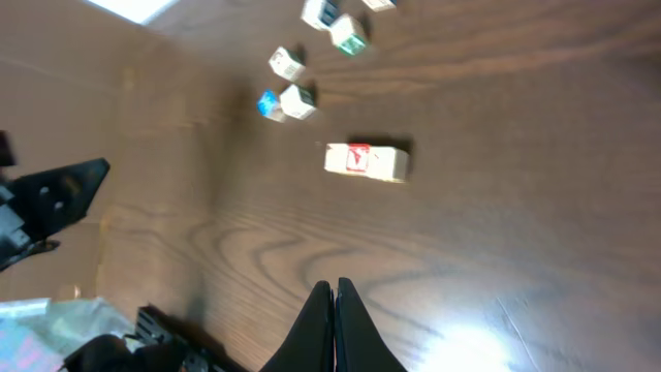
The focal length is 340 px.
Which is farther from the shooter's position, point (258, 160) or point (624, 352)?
point (258, 160)

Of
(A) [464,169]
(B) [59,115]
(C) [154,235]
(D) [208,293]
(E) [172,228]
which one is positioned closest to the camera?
(A) [464,169]

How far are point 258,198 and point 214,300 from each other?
0.194 metres

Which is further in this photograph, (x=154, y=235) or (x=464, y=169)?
(x=154, y=235)

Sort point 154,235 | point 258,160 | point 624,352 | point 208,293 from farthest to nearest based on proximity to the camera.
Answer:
point 154,235 → point 208,293 → point 258,160 → point 624,352

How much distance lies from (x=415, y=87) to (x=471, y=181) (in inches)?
4.67

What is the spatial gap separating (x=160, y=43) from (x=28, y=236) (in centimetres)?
67.2

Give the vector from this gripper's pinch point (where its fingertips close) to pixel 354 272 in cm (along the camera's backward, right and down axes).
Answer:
(-28.4, 3.1, 6.4)

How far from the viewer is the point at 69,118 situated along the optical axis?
35.66 inches

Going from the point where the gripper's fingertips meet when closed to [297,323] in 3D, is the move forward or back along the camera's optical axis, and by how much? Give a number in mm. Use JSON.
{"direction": "back", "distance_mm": 28}

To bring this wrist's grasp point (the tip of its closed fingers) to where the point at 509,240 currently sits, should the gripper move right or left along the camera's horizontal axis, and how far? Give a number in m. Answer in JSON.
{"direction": "right", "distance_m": 0.154}

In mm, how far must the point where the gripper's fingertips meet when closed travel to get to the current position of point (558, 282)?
242

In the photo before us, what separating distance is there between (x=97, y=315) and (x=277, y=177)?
79.9cm

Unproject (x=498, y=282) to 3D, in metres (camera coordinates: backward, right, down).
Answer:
(-0.282, 0.145, 0.083)

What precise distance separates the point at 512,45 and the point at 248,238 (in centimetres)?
41.4

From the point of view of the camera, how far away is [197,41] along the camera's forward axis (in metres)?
0.712

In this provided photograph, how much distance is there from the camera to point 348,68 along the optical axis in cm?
42.2

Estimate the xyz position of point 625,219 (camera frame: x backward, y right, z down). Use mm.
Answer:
(-234, 210, 25)

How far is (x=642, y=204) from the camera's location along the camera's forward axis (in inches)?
9.03

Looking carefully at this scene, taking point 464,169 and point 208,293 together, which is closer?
point 464,169

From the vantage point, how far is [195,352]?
526mm

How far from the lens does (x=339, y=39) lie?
39.6cm

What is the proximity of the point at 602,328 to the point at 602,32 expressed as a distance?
0.220 meters

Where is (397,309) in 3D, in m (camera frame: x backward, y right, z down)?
(-0.339, 0.071, 0.127)

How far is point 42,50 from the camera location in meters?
0.856

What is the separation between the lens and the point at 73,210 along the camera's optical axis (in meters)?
0.369

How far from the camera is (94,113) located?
0.945 meters
